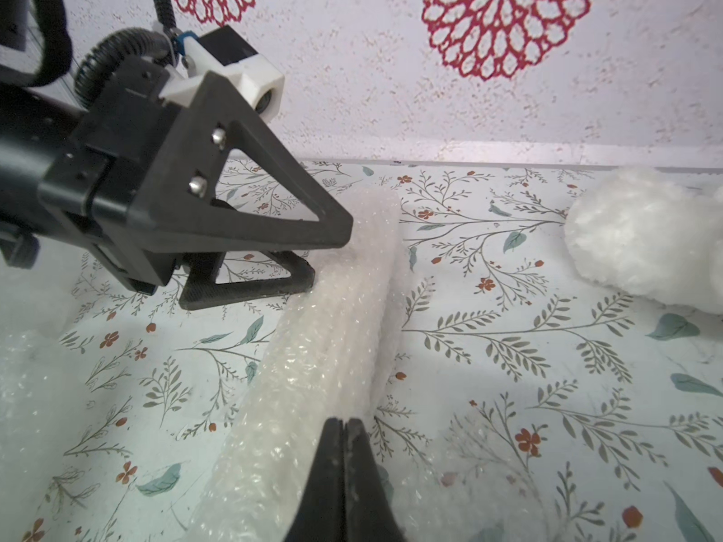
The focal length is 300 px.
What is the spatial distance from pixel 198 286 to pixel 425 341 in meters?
0.162

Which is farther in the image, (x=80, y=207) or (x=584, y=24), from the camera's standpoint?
(x=584, y=24)

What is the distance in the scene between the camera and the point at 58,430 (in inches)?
7.20

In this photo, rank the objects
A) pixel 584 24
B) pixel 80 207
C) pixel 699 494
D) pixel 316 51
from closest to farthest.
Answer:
pixel 80 207, pixel 699 494, pixel 584 24, pixel 316 51

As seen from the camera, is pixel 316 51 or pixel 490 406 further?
pixel 316 51

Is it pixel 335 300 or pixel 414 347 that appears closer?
pixel 335 300

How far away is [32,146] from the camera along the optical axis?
108mm

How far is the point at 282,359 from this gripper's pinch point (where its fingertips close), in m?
0.078

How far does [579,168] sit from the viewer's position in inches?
14.24

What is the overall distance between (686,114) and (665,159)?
0.045 meters

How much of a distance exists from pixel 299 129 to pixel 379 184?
0.199m

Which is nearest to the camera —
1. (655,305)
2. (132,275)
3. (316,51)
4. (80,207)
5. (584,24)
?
(80,207)

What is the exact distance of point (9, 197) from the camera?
0.110 metres

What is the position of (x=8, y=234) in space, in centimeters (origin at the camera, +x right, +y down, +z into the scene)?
(-14.5, -1.4, 11.5)

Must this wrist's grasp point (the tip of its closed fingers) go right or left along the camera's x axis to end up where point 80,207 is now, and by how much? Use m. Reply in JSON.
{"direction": "left", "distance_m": 0.082}

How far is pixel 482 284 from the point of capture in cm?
26.4

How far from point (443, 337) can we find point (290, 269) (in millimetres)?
124

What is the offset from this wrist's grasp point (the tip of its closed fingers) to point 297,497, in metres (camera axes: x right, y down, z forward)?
(-0.021, 0.036, 0.026)

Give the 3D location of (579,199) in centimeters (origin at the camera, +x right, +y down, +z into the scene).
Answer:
(15.9, -4.9, 23.1)

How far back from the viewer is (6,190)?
109 mm

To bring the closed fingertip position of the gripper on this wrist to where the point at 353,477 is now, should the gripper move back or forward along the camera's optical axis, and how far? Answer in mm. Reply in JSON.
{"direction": "back", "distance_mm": 25}

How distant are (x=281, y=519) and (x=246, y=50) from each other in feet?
0.722

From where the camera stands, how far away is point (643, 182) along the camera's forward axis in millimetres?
207

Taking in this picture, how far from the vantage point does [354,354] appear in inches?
6.87

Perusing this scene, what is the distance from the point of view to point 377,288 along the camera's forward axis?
21.2 centimetres

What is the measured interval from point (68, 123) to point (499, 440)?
0.848 feet

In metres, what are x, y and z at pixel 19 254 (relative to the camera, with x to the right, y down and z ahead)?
(-0.146, -0.007, 0.120)
